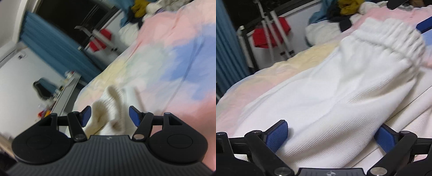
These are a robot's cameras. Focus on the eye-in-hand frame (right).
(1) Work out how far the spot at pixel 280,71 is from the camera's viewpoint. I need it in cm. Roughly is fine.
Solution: 59 cm
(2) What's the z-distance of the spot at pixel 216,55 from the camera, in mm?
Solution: 1606 mm
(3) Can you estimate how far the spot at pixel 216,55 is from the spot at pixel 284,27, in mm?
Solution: 891 mm
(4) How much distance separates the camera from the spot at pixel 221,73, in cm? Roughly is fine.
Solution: 170 cm
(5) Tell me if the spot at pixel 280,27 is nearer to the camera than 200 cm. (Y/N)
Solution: Y
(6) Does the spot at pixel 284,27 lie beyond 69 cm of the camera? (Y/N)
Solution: Y
